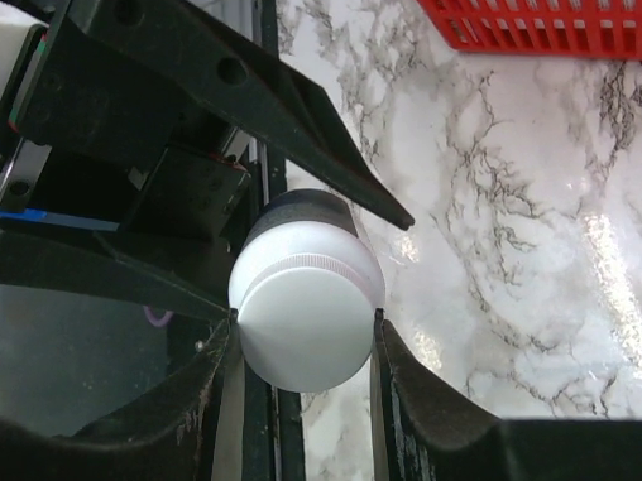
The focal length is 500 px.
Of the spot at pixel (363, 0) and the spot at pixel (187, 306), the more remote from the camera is the spot at pixel (363, 0).
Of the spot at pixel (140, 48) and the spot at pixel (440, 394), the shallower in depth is the spot at pixel (440, 394).
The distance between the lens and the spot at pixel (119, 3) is 5.5 inches.
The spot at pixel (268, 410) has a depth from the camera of 17.7 inches.
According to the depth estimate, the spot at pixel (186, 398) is 3.4 inches from the camera.
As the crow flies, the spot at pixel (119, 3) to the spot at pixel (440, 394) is 5.2 inches.
